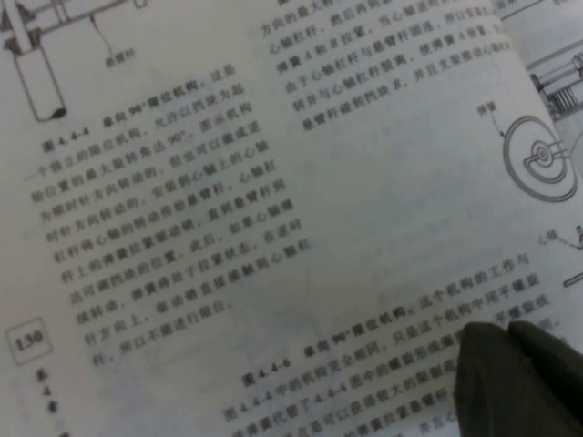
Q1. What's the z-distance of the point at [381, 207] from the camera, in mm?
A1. 155 mm from the camera.

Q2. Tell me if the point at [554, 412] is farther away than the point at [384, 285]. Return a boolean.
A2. False

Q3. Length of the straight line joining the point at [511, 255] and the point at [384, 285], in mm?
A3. About 37 mm, straight-line.

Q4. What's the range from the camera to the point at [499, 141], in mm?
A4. I'd say 158 mm.

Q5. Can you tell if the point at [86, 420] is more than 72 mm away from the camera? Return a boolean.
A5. True

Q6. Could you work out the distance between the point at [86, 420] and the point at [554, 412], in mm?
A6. approx 97 mm

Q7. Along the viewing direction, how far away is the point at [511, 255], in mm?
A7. Its depth is about 156 mm.

